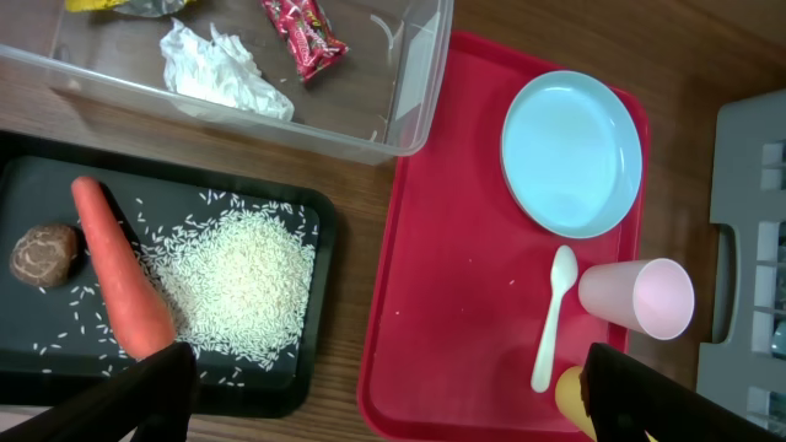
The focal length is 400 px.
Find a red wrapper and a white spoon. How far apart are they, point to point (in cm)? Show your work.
Red wrapper: pixel (299, 19), depth: about 35.0 cm
White spoon: pixel (566, 265), depth: about 43.6 cm
Gap in the image plane: about 35.6 cm
Depth gap = 43.6 - 35.0 = 8.6 cm
Total distance = sqrt(gap in the image plane^2 + depth gap^2) = sqrt(35.6^2 + 8.6^2) = 36.6 cm
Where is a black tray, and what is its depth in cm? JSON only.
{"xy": [42, 163], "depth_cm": 31.2}
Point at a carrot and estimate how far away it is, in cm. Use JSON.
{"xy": [140, 318], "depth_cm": 29.3}
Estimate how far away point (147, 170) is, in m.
0.327
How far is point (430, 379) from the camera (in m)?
0.389
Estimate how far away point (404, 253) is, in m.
0.391
